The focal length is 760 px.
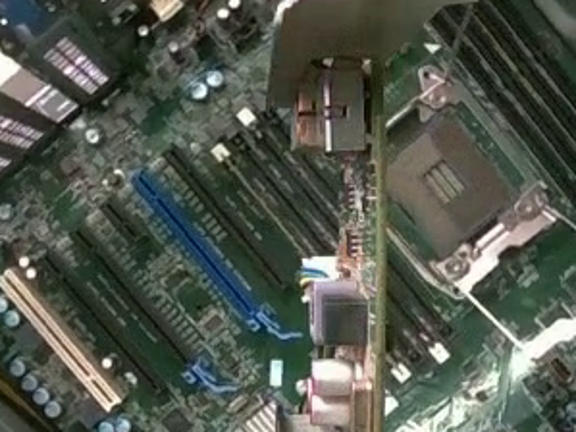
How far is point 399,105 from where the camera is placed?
0.387 m

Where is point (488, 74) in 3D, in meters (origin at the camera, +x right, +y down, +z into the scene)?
(0.099, -0.070, 0.384)

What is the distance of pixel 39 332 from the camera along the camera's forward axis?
36.5cm

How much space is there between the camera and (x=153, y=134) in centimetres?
38.3

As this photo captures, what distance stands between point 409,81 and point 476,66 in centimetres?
3.4

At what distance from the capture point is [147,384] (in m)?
0.373

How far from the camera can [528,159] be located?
388 mm

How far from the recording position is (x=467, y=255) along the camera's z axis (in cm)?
38.4

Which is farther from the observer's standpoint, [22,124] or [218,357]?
[218,357]

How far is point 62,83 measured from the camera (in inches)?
13.04

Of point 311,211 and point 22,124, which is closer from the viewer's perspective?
point 22,124

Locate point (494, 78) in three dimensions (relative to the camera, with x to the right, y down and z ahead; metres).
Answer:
(0.103, -0.068, 0.387)

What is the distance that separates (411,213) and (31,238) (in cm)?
19.1

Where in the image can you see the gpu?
(340, 315)

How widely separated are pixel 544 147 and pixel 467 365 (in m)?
0.117

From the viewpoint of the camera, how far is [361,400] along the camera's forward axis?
0.138m

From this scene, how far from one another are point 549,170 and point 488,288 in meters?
0.066
